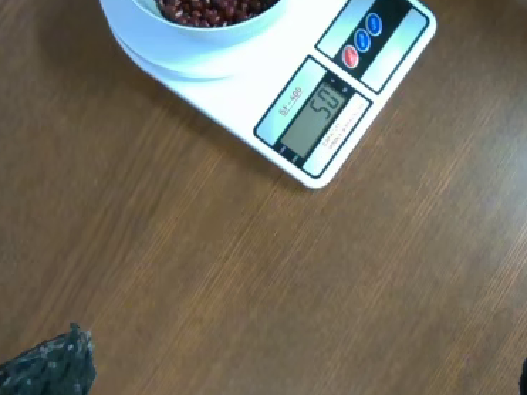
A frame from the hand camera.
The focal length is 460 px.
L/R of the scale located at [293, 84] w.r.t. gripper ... left
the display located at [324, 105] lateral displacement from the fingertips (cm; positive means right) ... 0.7
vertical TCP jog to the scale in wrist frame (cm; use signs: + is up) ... 0.5
